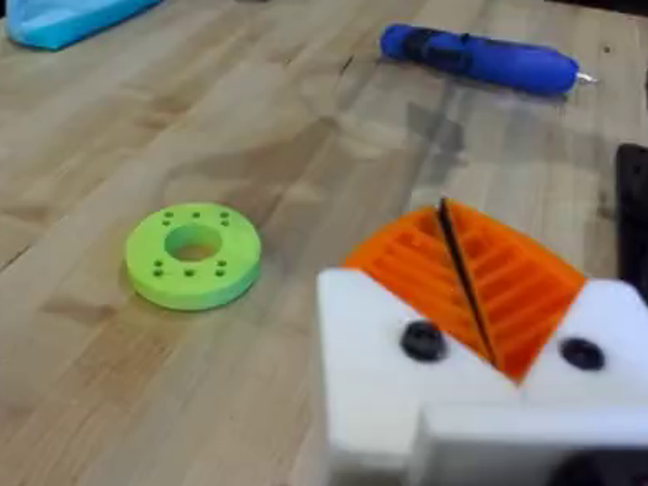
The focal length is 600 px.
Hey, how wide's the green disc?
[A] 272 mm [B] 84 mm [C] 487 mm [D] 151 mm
[B]
